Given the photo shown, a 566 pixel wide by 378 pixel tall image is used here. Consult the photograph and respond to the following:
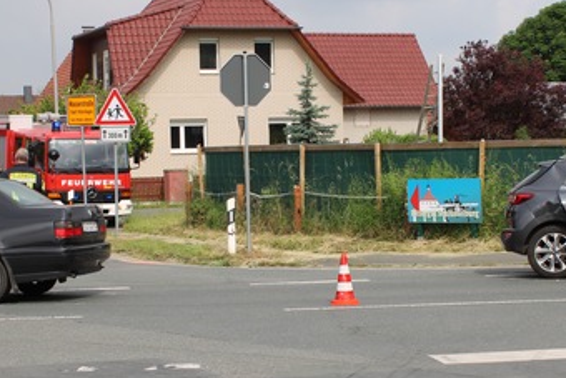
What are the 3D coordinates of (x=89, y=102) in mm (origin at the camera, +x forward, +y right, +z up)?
(25666, -3924, 1750)

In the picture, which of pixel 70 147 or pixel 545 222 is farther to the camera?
pixel 70 147

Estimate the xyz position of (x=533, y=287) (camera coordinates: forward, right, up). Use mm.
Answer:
(15713, 3103, -1217)

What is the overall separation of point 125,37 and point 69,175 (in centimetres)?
2209

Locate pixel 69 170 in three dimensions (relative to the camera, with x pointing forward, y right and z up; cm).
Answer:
(3192, -539, 46)

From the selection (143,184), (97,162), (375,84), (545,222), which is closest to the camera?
(545,222)

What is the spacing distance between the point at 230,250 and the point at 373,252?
2697 mm

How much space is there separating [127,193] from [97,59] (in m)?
26.1

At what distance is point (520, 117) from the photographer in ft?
159

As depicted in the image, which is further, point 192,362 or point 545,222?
point 545,222

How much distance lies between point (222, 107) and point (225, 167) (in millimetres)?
25580

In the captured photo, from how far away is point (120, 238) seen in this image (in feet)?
84.1

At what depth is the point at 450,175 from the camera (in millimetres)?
23659

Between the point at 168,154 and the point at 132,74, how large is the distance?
359cm

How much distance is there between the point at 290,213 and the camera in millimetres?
25002

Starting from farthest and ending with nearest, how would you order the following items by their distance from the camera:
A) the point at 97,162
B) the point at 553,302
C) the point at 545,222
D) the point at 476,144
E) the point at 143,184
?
the point at 143,184
the point at 97,162
the point at 476,144
the point at 545,222
the point at 553,302

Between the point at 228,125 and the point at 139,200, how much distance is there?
7217 mm

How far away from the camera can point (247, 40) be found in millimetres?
53008

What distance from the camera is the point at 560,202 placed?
16647 mm

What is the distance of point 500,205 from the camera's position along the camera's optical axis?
75.5 feet

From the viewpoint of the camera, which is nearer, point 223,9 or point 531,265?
point 531,265

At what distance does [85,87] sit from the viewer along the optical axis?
4985 cm

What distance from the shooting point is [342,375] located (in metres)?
9.46
